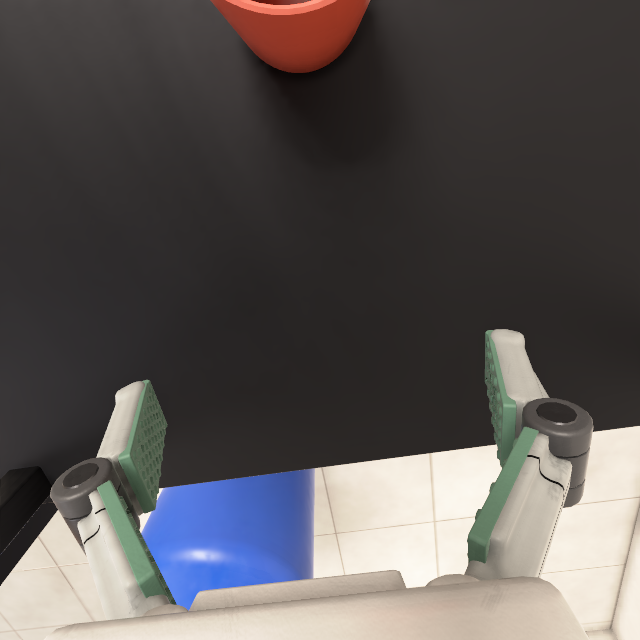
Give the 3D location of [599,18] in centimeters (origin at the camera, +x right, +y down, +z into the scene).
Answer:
(12.8, -13.8, 16.8)

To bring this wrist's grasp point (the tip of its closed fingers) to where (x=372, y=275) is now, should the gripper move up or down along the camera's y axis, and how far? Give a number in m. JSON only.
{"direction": "up", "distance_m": 0.051}

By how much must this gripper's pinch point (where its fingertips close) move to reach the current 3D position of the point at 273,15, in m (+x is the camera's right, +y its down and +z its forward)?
(-0.011, -0.104, -0.061)

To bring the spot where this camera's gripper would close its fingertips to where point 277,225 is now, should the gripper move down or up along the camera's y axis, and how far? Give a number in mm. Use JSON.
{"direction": "up", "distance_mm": 78}

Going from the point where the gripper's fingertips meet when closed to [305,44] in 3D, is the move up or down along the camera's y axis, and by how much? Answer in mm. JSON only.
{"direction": "up", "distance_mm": 119}

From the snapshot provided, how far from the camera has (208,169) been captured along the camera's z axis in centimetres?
19.2

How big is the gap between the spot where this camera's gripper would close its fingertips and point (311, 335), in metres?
0.074

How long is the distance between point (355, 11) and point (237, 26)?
0.039 m

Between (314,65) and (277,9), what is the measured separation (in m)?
0.076

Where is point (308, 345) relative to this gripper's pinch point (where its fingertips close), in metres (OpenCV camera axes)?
(-0.006, -0.009, 0.075)

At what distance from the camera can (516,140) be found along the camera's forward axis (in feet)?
0.614

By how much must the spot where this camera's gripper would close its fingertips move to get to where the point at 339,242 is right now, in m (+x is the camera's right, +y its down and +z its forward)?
(0.012, -0.069, 0.050)

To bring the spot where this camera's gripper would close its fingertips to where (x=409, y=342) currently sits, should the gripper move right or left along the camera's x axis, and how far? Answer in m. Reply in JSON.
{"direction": "right", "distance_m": 0.057}

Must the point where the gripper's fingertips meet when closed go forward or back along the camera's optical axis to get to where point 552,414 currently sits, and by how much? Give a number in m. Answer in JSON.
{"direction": "back", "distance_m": 0.060}

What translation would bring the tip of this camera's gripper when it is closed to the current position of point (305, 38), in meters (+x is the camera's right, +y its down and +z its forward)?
(-0.004, -0.116, -0.039)

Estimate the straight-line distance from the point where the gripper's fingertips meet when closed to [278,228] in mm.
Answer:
92

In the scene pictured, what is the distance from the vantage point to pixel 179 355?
9.21 inches

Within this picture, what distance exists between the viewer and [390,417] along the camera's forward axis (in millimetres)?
253

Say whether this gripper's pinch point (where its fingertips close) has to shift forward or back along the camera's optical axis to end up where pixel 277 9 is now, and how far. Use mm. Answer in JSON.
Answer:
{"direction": "back", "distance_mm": 63}

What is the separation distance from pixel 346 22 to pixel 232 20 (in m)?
0.037
